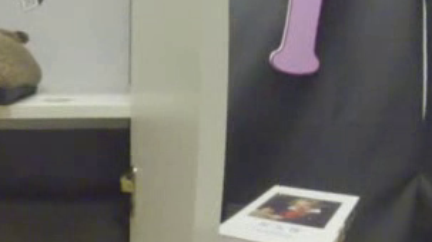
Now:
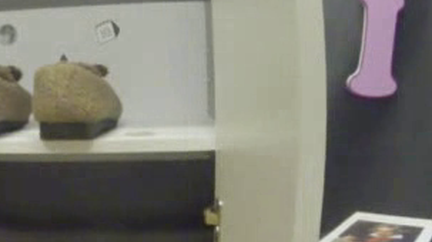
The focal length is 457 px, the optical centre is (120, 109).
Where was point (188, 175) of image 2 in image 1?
[105, 143]
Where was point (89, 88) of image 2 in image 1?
[7, 54]
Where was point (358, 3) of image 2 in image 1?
out of view
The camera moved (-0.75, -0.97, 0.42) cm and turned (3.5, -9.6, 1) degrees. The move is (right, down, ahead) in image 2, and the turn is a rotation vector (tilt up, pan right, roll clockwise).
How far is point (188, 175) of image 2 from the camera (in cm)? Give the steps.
Match in image 1: (105, 143)
Lens distortion: too large to triangulate
Depth ≈ 72.3 cm
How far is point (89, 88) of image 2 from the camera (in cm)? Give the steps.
Match in image 1: (7, 54)
Lens distortion: too large to triangulate
Depth ≈ 46.2 cm
